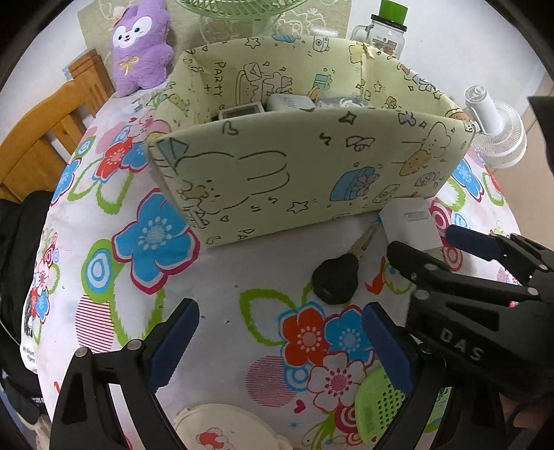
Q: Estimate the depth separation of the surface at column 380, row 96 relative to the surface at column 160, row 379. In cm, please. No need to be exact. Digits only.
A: 10
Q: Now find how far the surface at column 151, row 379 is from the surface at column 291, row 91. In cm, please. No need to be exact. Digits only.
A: 25
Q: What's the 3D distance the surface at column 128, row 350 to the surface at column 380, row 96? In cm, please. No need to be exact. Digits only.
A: 27
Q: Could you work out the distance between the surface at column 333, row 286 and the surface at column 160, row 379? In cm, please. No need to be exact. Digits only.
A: 12
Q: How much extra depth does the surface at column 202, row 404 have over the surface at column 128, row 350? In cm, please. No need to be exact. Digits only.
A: 4
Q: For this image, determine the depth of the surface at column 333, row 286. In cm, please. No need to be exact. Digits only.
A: 14
